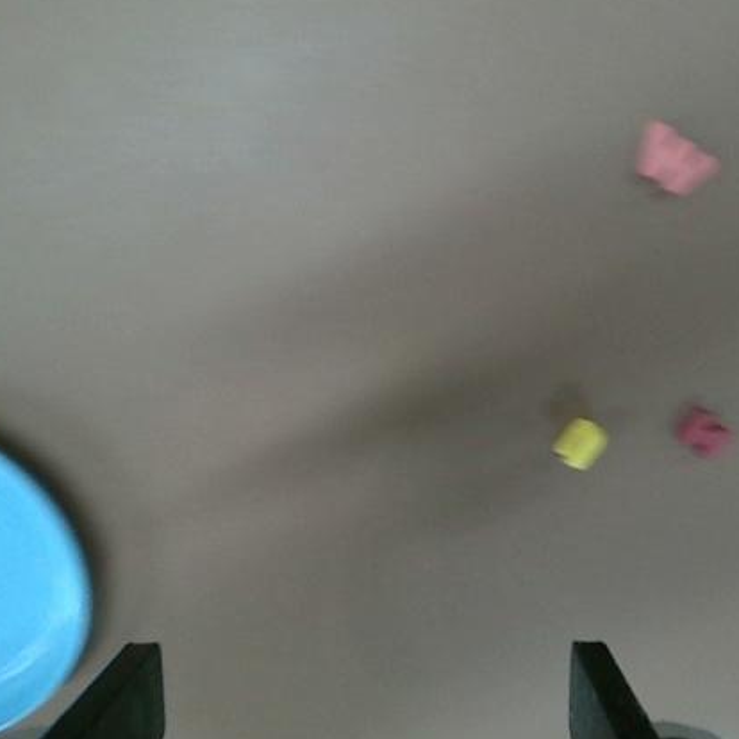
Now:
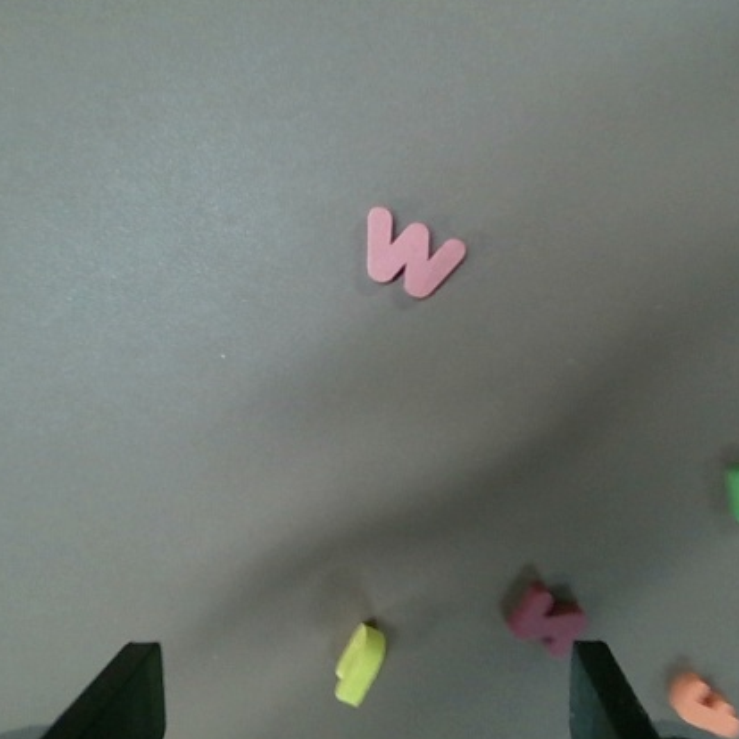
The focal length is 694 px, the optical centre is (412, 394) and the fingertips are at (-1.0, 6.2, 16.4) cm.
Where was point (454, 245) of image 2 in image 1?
[710, 159]
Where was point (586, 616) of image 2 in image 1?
[728, 435]
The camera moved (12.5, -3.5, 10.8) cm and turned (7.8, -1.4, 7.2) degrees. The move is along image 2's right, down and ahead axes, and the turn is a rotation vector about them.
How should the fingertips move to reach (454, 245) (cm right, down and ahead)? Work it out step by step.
In image 1: (710, 159)
Lens distortion: small
With the camera's turn undone = (710, 159) rotated by (-7.8, 1.4, -7.2) degrees = (693, 223)
Shift in x = 693 − 454 = 239 px
Pixels from centre = 693 − 412 = 281 px
Depth = (focal length × move right − pixels from centre × move ahead) ÷ shift = (694 × 12.5 − 281 × 10.8) ÷ 239 = (8675 − 3034.8) ÷ 239 = 5640.2 ÷ 239 = 23.6 cm
Right of the camera = (x − centre x) × depth ÷ focal length = (454 − 412) × 23.6 ÷ 694 = 1.4 cm
Down from the camera = (y − centre y) × depth ÷ focal length = (245 − 394) × 23.6 ÷ 694 = -5.1 cm
From the fingertips = (right, down, depth) − fingertips = (1.4, -5.1, 23.6) − (-1.0, 6.2, 16.4) = (2.4, -11.3, 7.2) cm
Is that point where the fingertips would close? no
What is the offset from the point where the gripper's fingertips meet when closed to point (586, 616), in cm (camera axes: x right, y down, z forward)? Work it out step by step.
In image 1: (728, 435)
Lens distortion: small
With the camera's turn undone = (728, 435) rotated by (-7.8, 1.4, -7.2) degrees = (762, 490)
Shift in x = 762 − 586 = 176 px
Pixels from centre = 762 − 412 = 350 px
Depth = (focal length × move right − pixels from centre × move ahead) ÷ shift = (694 × 12.5 − 350 × 10.8) ÷ 176 = (8675 − 3780) ÷ 176 = 4895 ÷ 176 = 27.8 cm
Right of the camera = (x − centre x) × depth ÷ focal length = (586 − 412) × 27.8 ÷ 694 = 7.0 cm
Down from the camera = (y − centre y) × depth ÷ focal length = (616 − 394) × 27.8 ÷ 694 = 8.9 cm
From the fingertips = (right, down, depth) − fingertips = (7.0, 8.9, 27.8) − (-1.0, 6.2, 16.4) = (8.0, 2.7, 11.4) cm
Is that point where the fingertips would close? no
